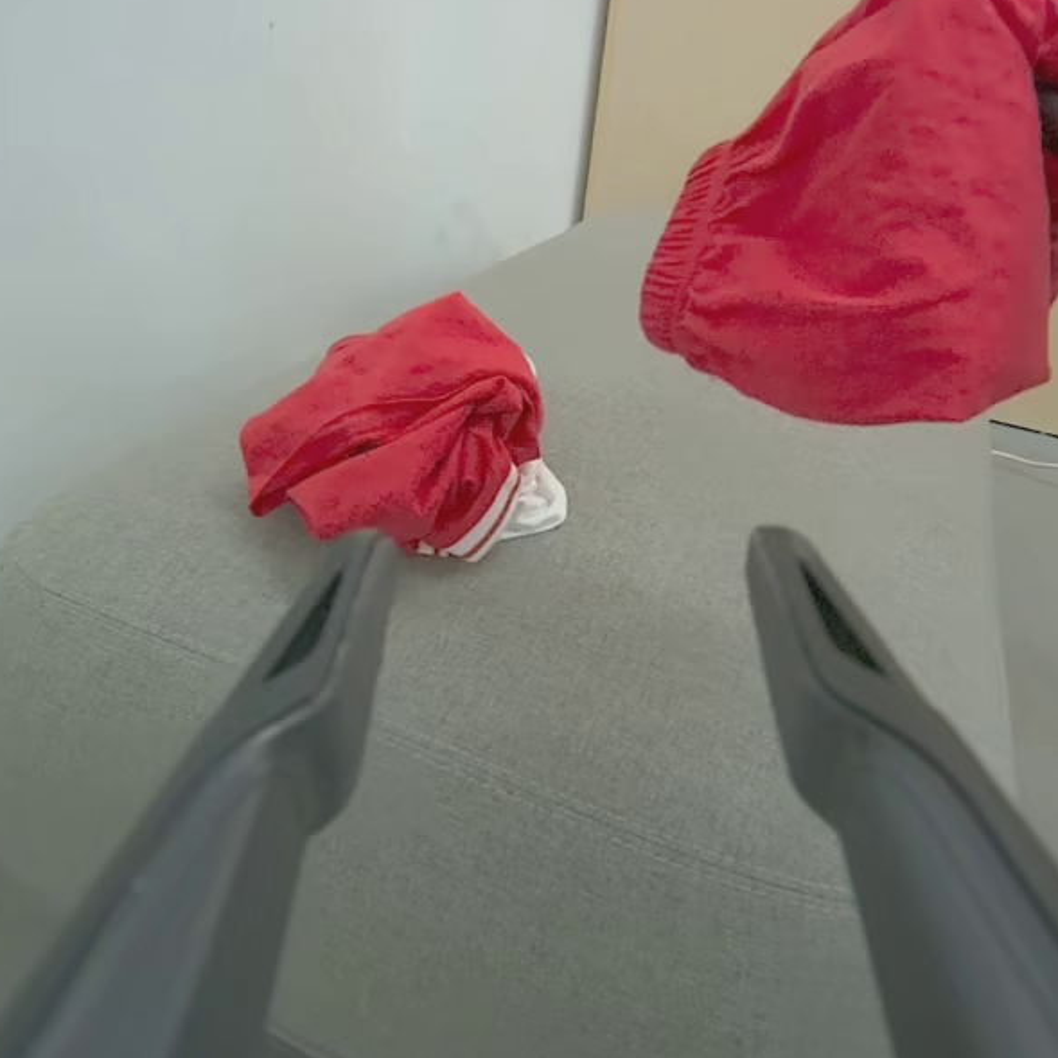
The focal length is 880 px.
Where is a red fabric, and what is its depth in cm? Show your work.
Position in the image: (394, 440)
Opposite edges: (308, 527), (512, 343)
Size in pixels = sqrt((512 - 308)^2 + (527 - 343)^2) = 275 px
Physical size ≈ 13.3 cm
Depth = focal length * physical size / size in pixels = 880 * 13.3 / 275 = 42.6 cm
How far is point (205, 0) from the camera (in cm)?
74.8
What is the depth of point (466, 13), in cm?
112.3
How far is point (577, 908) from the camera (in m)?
0.356
